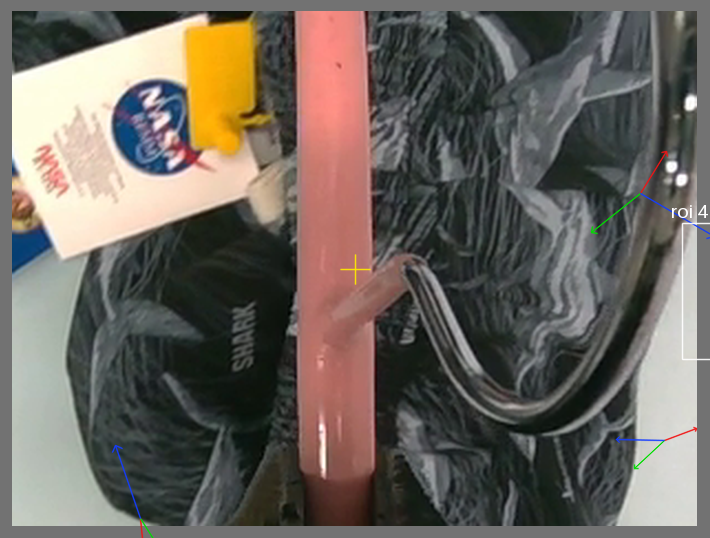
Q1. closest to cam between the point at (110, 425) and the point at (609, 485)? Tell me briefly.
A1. The point at (110, 425) sits closer.

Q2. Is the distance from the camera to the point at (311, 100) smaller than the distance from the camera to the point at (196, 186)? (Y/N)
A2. Y.

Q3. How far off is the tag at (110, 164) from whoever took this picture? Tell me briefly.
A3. It's 27.2 cm away.

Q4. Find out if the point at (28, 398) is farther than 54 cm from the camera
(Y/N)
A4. N.

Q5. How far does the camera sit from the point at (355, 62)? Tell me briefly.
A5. The depth is 13.9 cm.

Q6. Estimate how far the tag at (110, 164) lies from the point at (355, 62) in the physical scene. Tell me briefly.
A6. Straight line: 15.3 cm.

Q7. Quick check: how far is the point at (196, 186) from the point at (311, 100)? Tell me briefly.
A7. About 15.1 cm, straight-line.

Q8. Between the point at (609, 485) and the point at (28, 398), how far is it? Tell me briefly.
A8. About 21.2 cm apart.

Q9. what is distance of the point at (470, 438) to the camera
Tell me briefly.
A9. Maybe 27.9 cm.

